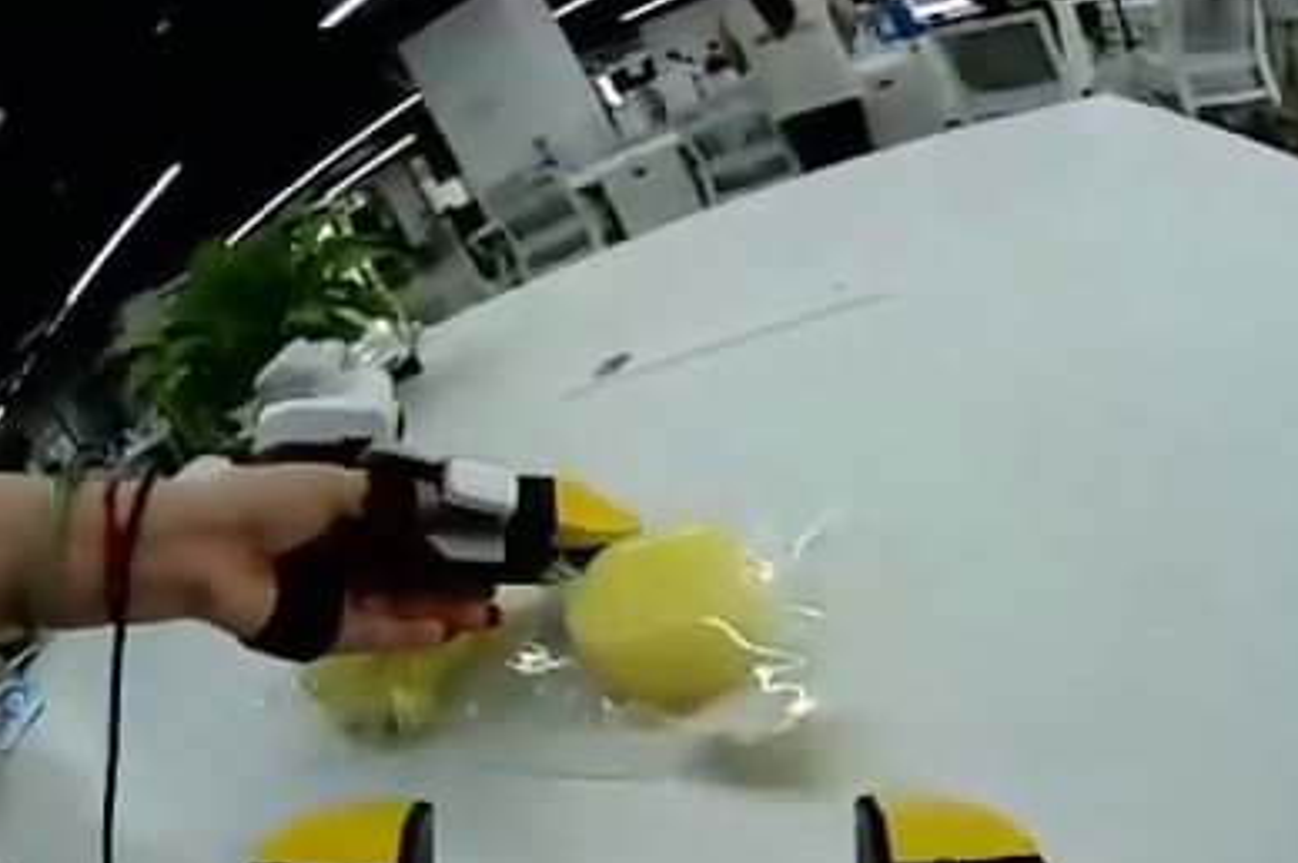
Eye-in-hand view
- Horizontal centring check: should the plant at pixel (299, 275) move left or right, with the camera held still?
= right
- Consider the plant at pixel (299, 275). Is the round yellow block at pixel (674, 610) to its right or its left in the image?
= right
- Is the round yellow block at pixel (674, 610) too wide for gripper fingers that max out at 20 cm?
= no
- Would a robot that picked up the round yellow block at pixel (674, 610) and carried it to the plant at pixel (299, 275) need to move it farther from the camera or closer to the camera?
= farther
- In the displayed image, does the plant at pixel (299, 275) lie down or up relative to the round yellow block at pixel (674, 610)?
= up
